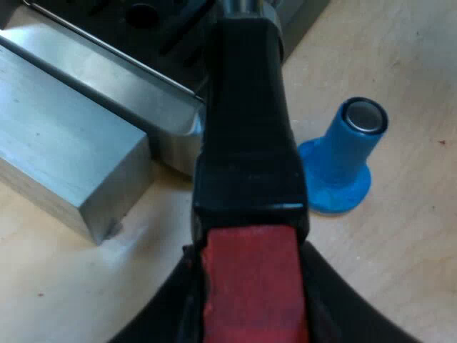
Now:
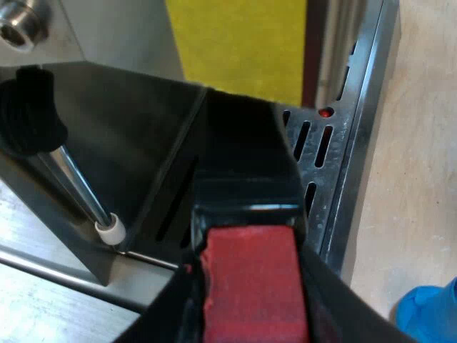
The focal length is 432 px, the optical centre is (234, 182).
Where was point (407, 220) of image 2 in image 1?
[341, 87]
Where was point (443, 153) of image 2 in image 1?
[402, 42]
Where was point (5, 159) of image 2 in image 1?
out of view
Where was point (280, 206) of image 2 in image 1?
moved
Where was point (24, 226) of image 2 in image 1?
out of view
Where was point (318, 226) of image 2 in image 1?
hidden
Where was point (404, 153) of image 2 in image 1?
[364, 32]
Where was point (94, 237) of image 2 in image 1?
out of view
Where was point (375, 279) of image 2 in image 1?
hidden
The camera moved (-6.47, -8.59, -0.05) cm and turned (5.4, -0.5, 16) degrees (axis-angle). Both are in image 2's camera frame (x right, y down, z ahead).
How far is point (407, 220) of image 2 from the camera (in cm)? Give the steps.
Same point in image 1: (341, 87)
Lens distortion: small
Without the rotation = (341, 87) rotated by (-5.4, 0.5, -16) degrees = (319, 103)
Parallax in y = 103 - 220 = -117 px
Pixels from centre = 103 - 182 = -79 px
Depth = (focal length · move down - pixels from centre · move ahead) / parallax = (432 · (-8.59) - (-79) · (-0.05)) / (-117) = (-3710.88 - 3.95) / (-117) = -3714.83 / (-117) = 31.8 cm
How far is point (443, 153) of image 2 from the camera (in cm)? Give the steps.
Same point in image 1: (402, 42)
Lens distortion: small
Without the rotation = (402, 42) rotated by (-5.4, 0.5, -16) degrees = (363, 45)
Parallax in y = 45 - 153 = -108 px
Pixels from centre = 45 - 182 = -137 px
Depth = (focal length · move down - pixels from centre · move ahead) / parallax = (432 · (-8.59) - (-137) · (-0.05)) / (-108) = (-3710.88 - 6.85) / (-108) = -3717.73 / (-108) = 34.4 cm
